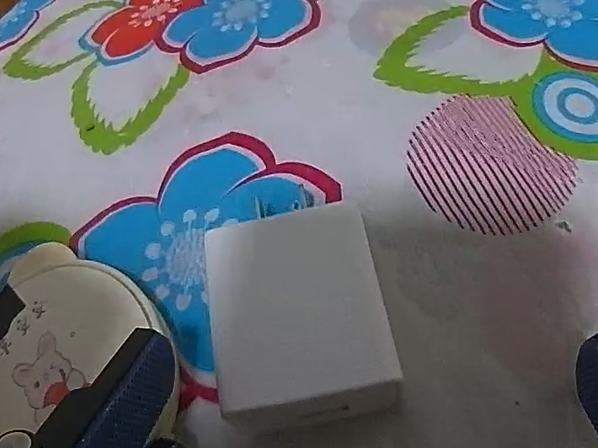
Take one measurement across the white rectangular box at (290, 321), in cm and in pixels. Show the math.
True size ≈ 3.8 cm
Edges: (209, 339), (383, 301)
Size in pixels = sqrt((383 - 209)^2 + (339 - 301)^2) = 178 px
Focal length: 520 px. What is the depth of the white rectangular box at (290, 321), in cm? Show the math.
Distance = focal length * true size / size in pixels = 520 * 3.8 / 178 = 11.1 cm
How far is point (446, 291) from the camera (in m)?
0.132
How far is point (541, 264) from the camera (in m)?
0.135
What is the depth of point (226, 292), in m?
0.110
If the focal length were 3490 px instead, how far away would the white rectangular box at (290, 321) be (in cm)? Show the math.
Distance = focal length * true size / size in pixels = 3490 * 3.8 / 178 = 74.5 cm
